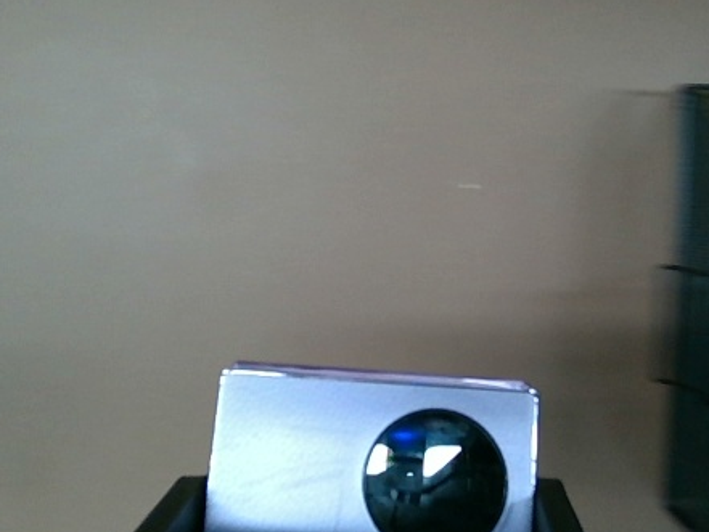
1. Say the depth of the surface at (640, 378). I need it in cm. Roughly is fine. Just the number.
46
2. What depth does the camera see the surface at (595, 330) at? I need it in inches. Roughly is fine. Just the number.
18
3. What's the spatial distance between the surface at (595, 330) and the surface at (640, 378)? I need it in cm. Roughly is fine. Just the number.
5
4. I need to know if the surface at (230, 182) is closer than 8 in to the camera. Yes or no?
No.
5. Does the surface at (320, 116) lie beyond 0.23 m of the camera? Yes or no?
Yes.
